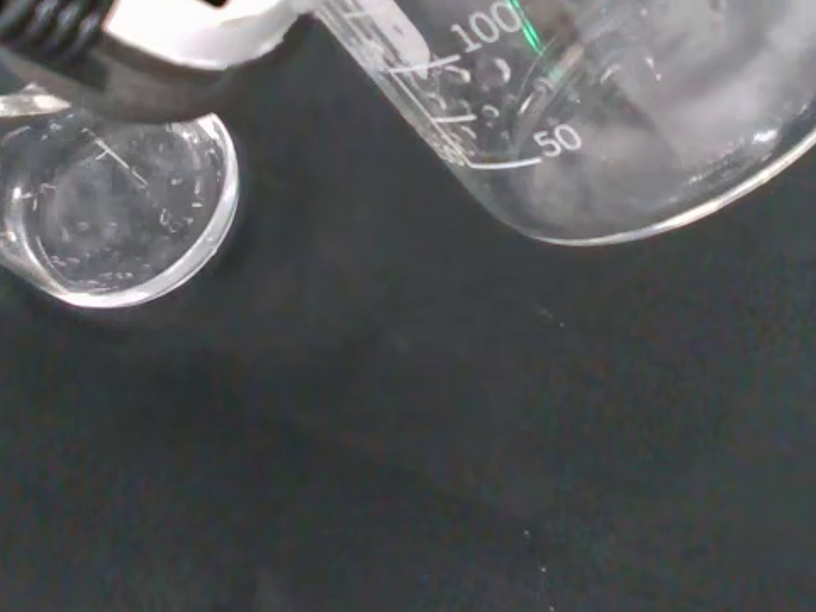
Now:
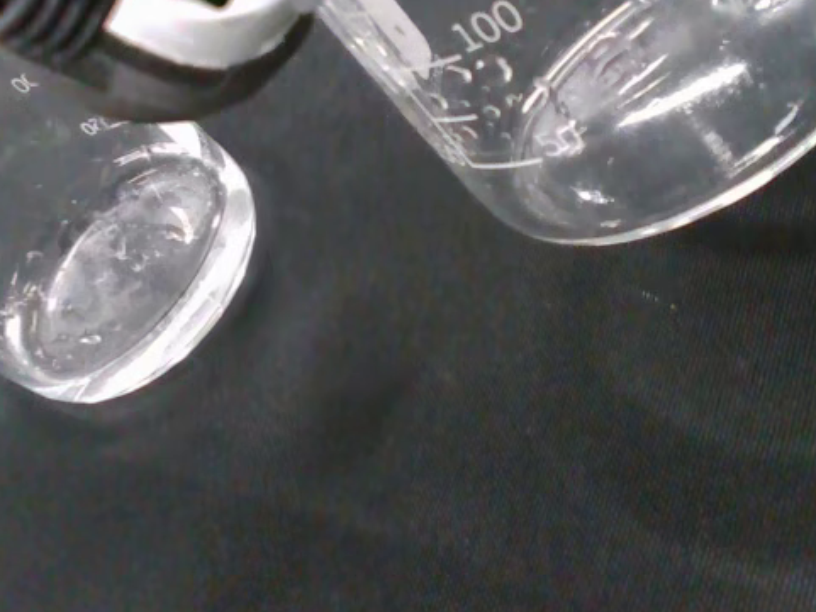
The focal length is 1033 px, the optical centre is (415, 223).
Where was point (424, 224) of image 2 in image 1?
[381, 213]
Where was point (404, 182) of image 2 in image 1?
[364, 172]
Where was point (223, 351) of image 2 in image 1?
[215, 284]
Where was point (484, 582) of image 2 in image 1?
[426, 480]
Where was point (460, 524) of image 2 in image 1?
[410, 441]
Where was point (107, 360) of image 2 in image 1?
[118, 279]
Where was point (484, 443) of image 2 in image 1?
[427, 388]
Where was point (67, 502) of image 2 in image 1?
[87, 385]
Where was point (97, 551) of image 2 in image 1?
[122, 427]
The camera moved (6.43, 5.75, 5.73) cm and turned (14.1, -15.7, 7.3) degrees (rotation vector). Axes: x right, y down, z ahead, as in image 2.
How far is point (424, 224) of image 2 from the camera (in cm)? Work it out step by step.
Match in image 1: (381, 213)
Lens distortion: small
Corrected for the turn = (381, 213) rotated by (-14.1, 15.7, -7.3) degrees = (689, 462)
Shift in x = 689 - 424 = 265 px
Pixels from centre = 689 - 415 = 274 px
Depth = (focal length · move right - pixels from centre · move ahead) / shift = (1033 · 6.43 - 274 · 5.73) / 265 = (6642.19 - 1570.02) / 265 = 5072.17 / 265 = 19.1 cm
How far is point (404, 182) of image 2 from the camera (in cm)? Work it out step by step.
Match in image 1: (364, 172)
Lens distortion: small
Corrected for the turn = (364, 172) rotated by (-14.1, 15.7, -7.3) degrees = (664, 420)
Shift in x = 664 - 404 = 260 px
Pixels from centre = 664 - 415 = 249 px
Depth = (focal length · move right - pixels from centre · move ahead) / shift = (1033 · 6.43 - 249 · 5.73) / 260 = (6642.19 - 1426.77) / 260 = 5215.42 / 260 = 20.1 cm
